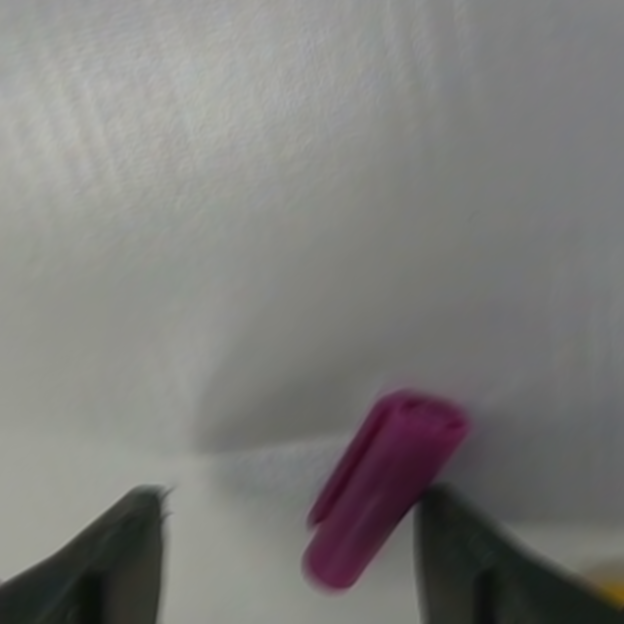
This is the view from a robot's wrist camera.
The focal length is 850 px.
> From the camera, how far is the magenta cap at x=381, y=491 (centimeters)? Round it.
14 cm.
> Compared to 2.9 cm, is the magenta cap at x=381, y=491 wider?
No.
